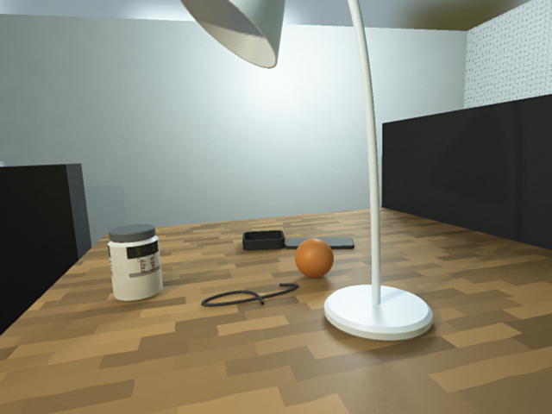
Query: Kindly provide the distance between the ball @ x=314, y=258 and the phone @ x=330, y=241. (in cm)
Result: Between the ball @ x=314, y=258 and the phone @ x=330, y=241, the distance is 23.9 centimetres.
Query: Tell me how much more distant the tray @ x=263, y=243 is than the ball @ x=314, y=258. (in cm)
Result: The tray @ x=263, y=243 is farther from the camera than the ball @ x=314, y=258 by 21.2 centimetres.
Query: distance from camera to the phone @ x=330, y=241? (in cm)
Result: The z-distance from the camera to the phone @ x=330, y=241 is 78.6 centimetres.
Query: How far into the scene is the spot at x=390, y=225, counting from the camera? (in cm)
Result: Relative to the camera, the spot at x=390, y=225 sits at a depth of 96.8 centimetres.
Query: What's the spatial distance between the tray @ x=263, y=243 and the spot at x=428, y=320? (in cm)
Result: The tray @ x=263, y=243 and the spot at x=428, y=320 sit about 42.6 centimetres from each other.
